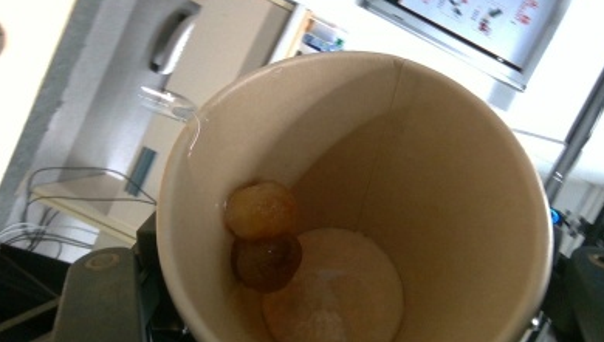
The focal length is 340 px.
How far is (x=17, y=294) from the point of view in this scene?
105.4 cm

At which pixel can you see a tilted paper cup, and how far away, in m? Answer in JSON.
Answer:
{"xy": [442, 175], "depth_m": 0.101}

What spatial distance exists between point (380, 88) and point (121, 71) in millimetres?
1780

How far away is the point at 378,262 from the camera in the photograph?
0.497 ft

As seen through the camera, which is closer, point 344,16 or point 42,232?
point 344,16

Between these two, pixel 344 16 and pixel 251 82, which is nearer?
pixel 251 82

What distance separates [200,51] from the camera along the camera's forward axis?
1394 mm

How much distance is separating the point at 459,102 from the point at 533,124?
1780 millimetres

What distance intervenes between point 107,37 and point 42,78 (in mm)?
1203

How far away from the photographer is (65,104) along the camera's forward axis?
4.367 ft

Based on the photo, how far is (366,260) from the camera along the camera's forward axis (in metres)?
0.151

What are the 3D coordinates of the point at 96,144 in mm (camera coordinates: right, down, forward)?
(-1022, -131, 1669)

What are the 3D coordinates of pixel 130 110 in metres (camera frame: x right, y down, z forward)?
(-0.934, -0.330, 1.831)

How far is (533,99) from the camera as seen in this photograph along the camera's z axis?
152.0 centimetres

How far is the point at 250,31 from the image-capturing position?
4.560 ft

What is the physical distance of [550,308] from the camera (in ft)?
0.224

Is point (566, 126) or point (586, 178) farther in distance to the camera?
point (586, 178)

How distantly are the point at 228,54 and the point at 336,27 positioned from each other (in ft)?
1.539
